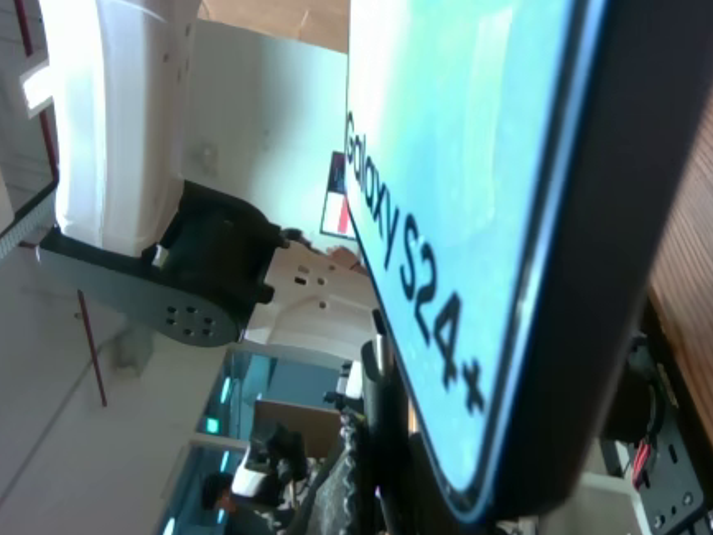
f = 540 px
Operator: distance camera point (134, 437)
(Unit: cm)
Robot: 502.6
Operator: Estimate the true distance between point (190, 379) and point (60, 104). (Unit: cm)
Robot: 549.2
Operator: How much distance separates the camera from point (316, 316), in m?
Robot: 0.375
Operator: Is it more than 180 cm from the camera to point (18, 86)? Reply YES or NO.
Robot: YES
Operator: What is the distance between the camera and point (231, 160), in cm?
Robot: 463.3
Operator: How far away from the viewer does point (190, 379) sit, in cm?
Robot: 542.1
